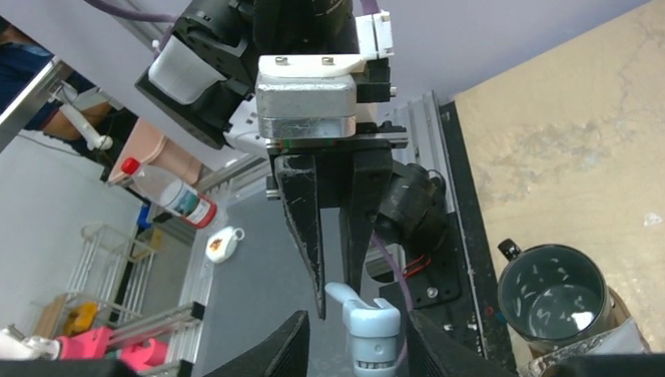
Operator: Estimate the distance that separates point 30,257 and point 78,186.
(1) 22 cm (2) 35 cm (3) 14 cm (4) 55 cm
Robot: 4
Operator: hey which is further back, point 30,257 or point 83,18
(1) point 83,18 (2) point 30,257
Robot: 2
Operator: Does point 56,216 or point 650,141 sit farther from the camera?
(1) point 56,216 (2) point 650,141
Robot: 1
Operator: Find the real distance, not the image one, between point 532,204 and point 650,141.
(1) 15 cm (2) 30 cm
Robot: 1
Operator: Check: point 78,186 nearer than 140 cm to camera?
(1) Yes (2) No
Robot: 2
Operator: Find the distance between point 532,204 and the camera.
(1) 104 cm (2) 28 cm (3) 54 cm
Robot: 3
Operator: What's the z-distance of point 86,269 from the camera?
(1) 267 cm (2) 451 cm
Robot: 1
